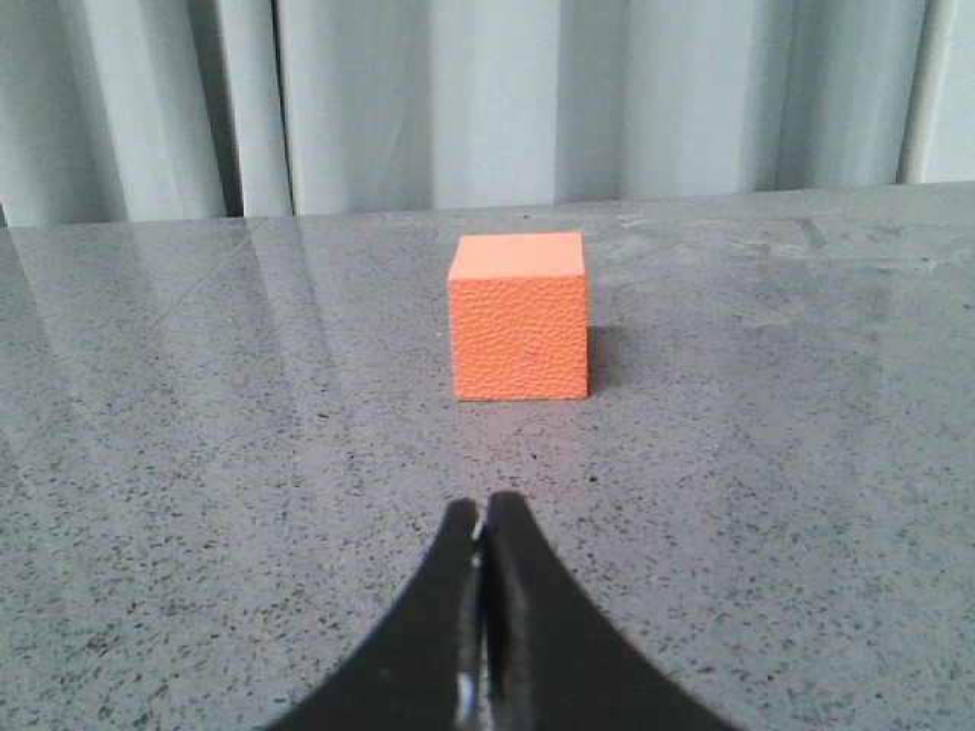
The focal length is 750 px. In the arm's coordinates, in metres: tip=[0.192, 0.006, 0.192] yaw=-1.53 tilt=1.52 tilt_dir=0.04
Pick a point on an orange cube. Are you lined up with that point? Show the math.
Orange cube: pixel (518, 316)
Where the gripper would land, going straight down: below the image
Error right in the image ≈ 0.009 m
Error up in the image ≈ 0.209 m
Image right, in the arm's axes = (cos(yaw), sin(yaw)) = (cos(-1.53), sin(-1.53)) = (0.041, -0.999)
Image up, in the arm's axes = (-sin(yaw), cos(yaw)) = (0.999, 0.041)
Move = error right × image right + error up × image up = 0.009 × (0.041, -0.999) + 0.209 × (0.999, 0.041) = (0.209, 0.000) m
Goal = tip + move = (0.192, 0.006) + (0.209, 0.000) = (0.401, 0.006) m
Distance to move = √(0.209² + 0.000²) = 0.209 m
Lined up (within 0.02 m)? 0.209 ≥ 0.02, so no
